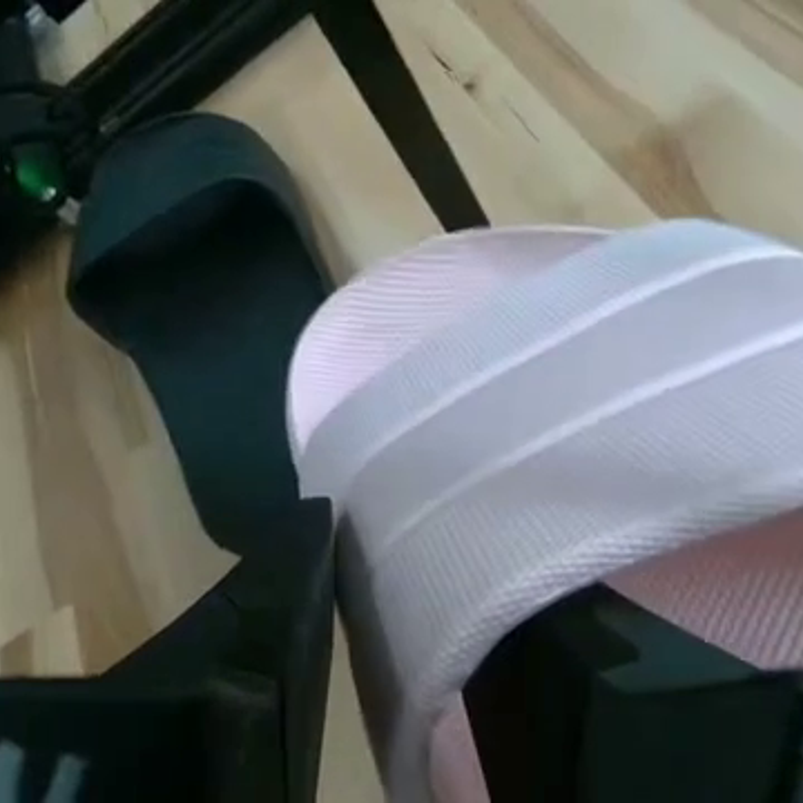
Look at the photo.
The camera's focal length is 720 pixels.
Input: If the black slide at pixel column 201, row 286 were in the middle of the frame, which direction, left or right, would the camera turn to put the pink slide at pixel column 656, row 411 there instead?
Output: Right.
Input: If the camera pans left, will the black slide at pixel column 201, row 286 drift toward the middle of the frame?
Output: Yes.
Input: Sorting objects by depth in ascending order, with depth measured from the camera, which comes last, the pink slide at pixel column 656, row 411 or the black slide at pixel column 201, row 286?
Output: The black slide.
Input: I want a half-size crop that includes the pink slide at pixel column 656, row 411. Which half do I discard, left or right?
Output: Left.
